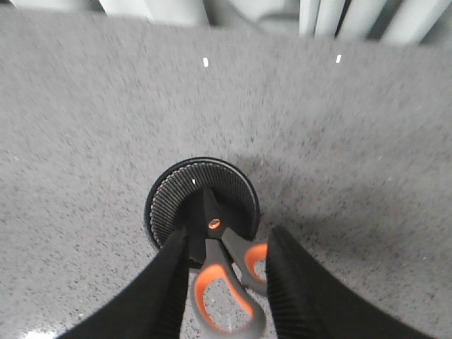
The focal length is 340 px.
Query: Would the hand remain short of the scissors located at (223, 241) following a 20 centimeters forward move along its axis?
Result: Nope.
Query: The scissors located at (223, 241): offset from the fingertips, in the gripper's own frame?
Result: 0.3 centimeters to the left, 6.8 centimeters down, 11.1 centimeters forward.
